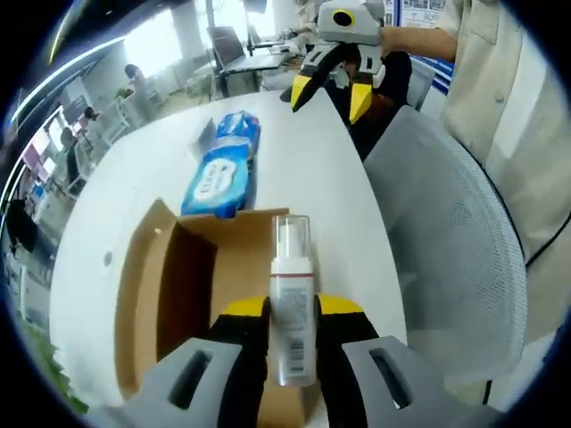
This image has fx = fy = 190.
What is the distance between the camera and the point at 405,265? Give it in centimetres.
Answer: around 28.2 cm
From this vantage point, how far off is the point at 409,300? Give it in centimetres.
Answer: around 24.2 cm
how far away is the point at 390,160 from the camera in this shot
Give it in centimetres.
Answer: around 31.8 cm
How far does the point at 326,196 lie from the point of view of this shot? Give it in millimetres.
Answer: around 330 mm
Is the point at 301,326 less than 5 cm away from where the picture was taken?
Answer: no
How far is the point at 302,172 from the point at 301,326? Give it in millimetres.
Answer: around 309 mm
